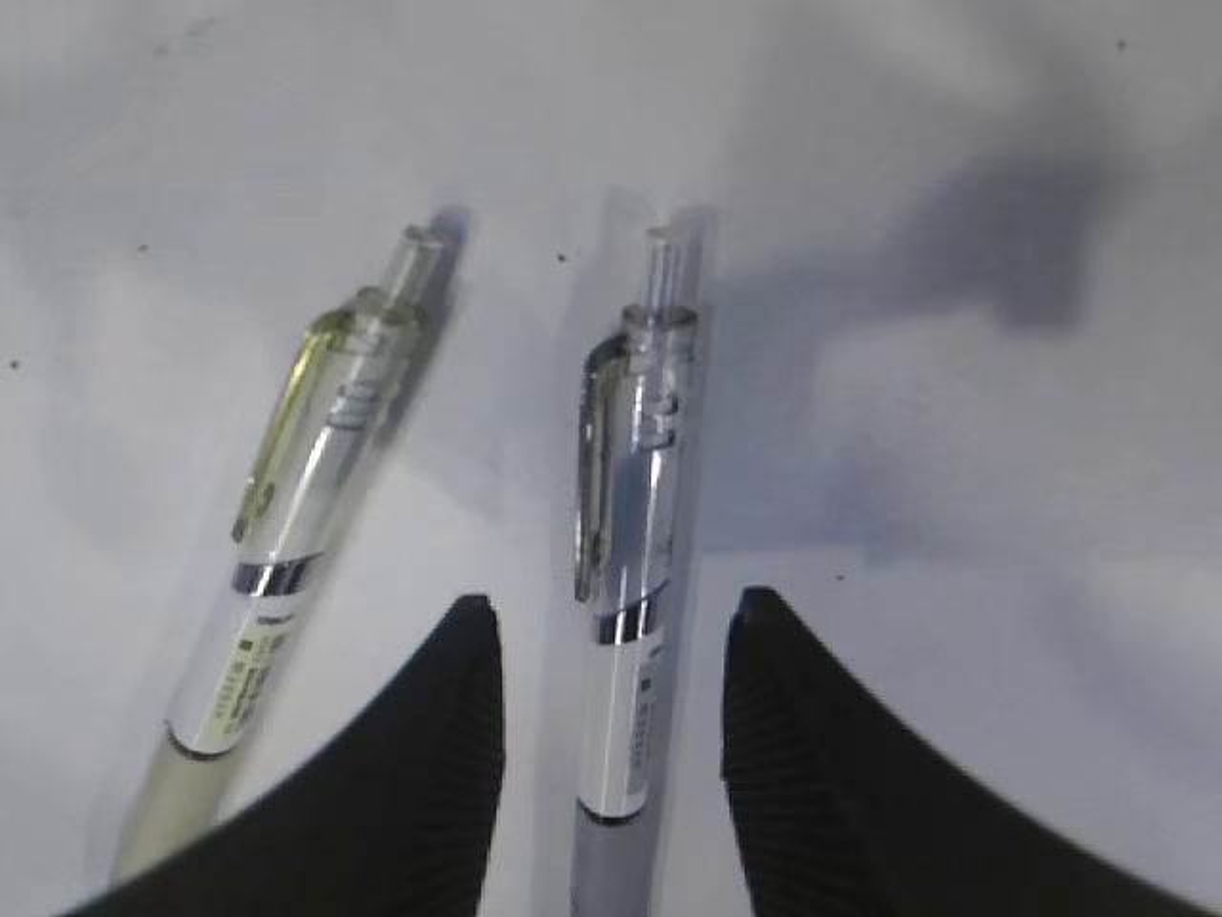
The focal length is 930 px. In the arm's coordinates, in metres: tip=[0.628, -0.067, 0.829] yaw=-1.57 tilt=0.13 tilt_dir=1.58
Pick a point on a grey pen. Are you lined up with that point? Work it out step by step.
Grey pen: at (634, 631)
Going straight down, the gripper lands at: (619, 537)
Offset right in the picture ≈ 0.002 m
Offset up in the picture ≈ -0.015 m
Picture right, in the arm's axes = (cos(yaw), sin(yaw)) = (cos(-1.57), sin(-1.57)) = (0.001, -1.000)
Picture up, in the arm's axes = (-sin(yaw), cos(yaw)) = (1.000, 0.001)
Move = offset right × picture right + offset up × picture up = 0.002 × (0.001, -1.000) + (-0.015) × (1.000, 0.001) = (-0.015, -0.002) m
New position = tip + move = (0.628, -0.067) + (-0.015, -0.002) = (0.613, -0.069) m
Length of the move = √((-0.015)² + (-0.002)²) = 0.015 m
Lined up (within 0.02 m)? 0.015 < 0.02, so yes
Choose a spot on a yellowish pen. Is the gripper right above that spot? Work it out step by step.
Yellowish pen: at (289, 553)
Going straight down, the gripper lands at: (619, 537)
Offset right in the picture ≈ -0.051 m
Offset up in the picture ≈ -0.005 m
Picture right, in the arm's axes = (cos(yaw), sin(yaw)) = (cos(-1.57), sin(-1.57)) = (0.001, -1.000)
Picture up, in the arm's axes = (-sin(yaw), cos(yaw)) = (1.000, 0.001)
Move = offset right × picture right + offset up × picture up = -0.051 × (0.001, -1.000) + (-0.005) × (1.000, 0.001) = (-0.005, 0.051) m
New position = tip + move = (0.628, -0.067) + (-0.005, 0.051) = (0.623, -0.016) m
Length of the move = √((-0.005)² + 0.051²) = 0.051 m
Lined up (within 0.02 m)? 0.051 ≥ 0.02, so no
